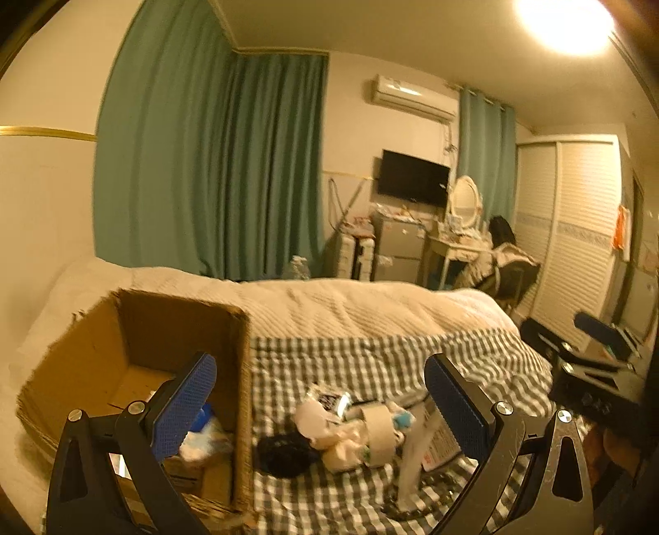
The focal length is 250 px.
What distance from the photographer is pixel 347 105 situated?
6.215 feet

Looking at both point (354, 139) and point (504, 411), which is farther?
point (354, 139)

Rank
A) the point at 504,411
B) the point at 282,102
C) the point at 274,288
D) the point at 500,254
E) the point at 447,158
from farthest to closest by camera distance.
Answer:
1. the point at 447,158
2. the point at 282,102
3. the point at 500,254
4. the point at 274,288
5. the point at 504,411

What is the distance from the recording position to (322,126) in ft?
6.313

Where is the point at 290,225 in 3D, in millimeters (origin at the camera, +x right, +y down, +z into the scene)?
(-259, -508, 2228)

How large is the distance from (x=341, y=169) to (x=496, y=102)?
6.845 feet

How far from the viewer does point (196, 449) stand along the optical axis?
0.172 m

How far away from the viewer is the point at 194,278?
1.992 ft

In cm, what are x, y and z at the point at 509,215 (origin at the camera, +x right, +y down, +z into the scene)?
(212.6, -74.4, 217.7)

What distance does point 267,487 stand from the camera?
0.217m

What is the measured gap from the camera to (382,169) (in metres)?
2.043

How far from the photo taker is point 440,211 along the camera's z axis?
2.208 meters

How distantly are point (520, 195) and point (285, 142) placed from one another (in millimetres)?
2564

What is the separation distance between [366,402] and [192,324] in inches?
11.14

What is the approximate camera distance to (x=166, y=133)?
1.022m

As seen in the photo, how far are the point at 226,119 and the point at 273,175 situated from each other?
71.4cm

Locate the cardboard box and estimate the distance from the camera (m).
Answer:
(136,362), 0.332 m

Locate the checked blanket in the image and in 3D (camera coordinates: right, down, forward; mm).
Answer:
(370,362), at (89, 140, 419)

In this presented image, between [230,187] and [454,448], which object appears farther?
[230,187]
